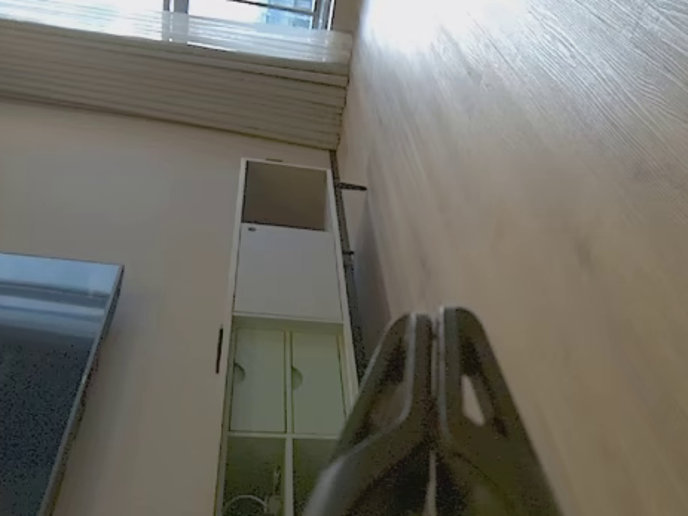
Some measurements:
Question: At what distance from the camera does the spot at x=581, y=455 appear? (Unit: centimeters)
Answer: The camera is 101.5 centimeters from the spot at x=581, y=455.

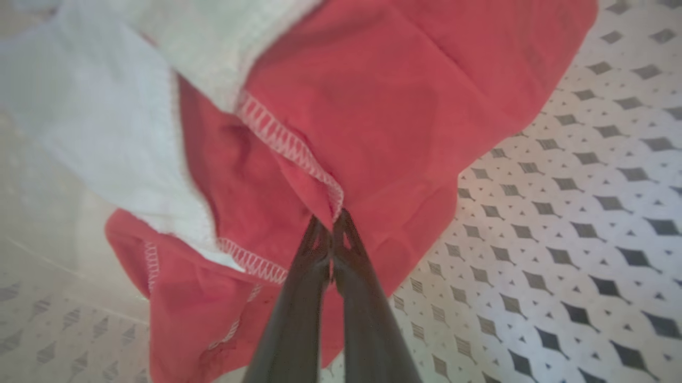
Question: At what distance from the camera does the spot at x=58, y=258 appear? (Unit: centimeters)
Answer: The camera is 11.9 centimeters from the spot at x=58, y=258.

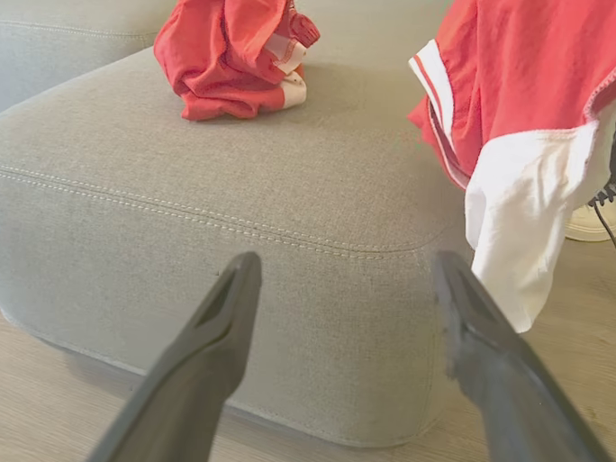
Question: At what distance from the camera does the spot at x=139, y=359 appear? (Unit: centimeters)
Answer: The camera is 50.1 centimeters from the spot at x=139, y=359.

